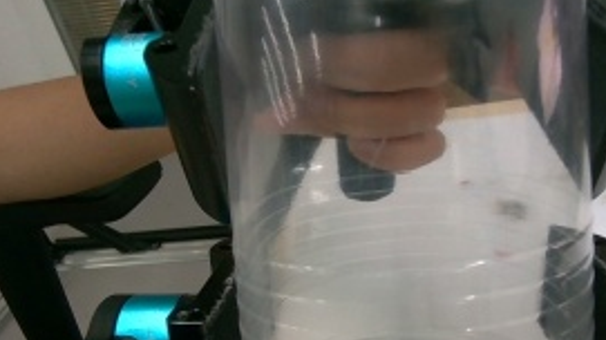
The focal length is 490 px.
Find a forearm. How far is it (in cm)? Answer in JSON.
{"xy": [10, 146], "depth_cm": 33.4}
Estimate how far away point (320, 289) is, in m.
0.071
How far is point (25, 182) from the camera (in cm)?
35.1
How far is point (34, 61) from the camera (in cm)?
225.8
